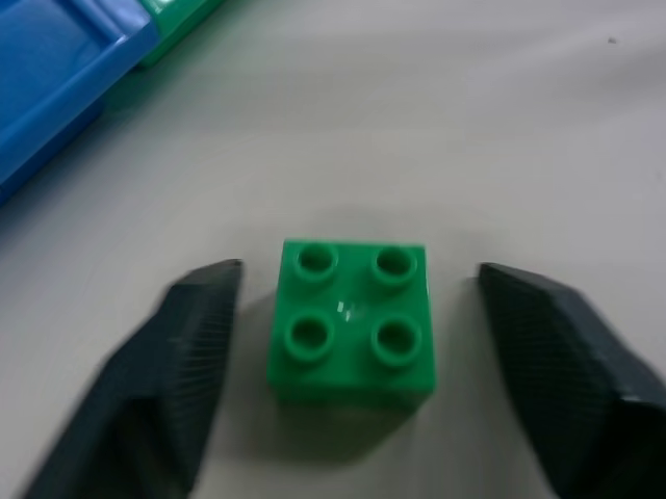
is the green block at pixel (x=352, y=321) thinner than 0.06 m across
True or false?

true

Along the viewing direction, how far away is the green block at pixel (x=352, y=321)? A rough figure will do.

0.08 m

